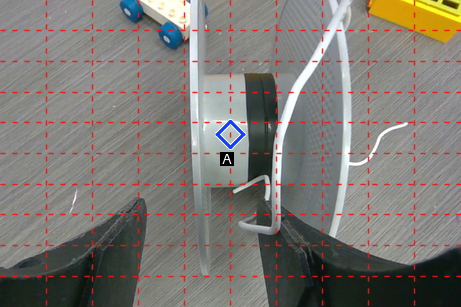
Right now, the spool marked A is 50 mm from the gripper tips.
